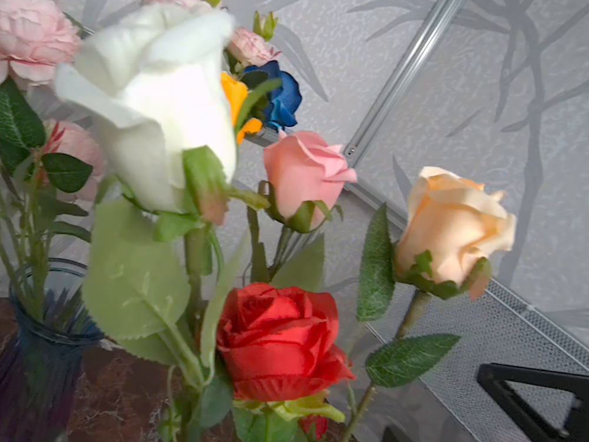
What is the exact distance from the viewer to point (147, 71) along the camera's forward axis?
0.294 feet

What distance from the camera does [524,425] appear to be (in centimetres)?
33.5

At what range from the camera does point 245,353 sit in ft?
0.611

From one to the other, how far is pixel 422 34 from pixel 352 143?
0.240m

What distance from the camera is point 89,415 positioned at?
487 mm

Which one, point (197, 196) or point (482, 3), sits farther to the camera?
point (482, 3)

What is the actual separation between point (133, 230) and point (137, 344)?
0.120 feet

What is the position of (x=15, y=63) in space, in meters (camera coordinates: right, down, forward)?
(-0.165, -0.087, 0.209)

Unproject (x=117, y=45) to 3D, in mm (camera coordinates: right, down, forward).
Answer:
(-43, -40, 90)

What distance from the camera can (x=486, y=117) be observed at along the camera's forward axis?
0.807 meters

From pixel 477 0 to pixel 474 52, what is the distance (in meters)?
0.098

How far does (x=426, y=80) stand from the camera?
0.881 m

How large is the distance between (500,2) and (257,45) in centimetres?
60.9

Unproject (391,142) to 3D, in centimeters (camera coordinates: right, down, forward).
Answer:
(19.7, -15.8, 90.8)

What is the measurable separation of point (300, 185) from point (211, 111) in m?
0.149

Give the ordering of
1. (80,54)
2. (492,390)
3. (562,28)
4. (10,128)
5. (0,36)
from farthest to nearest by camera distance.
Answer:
(562,28), (492,390), (10,128), (0,36), (80,54)

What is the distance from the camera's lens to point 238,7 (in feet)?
1.950

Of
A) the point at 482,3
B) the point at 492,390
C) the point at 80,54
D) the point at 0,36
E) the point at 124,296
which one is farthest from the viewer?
the point at 482,3

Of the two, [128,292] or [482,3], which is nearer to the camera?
[128,292]

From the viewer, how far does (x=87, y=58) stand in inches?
3.59

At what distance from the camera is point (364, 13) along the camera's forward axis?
758 millimetres

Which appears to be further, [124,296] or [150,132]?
[124,296]

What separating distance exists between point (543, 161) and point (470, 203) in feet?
2.117
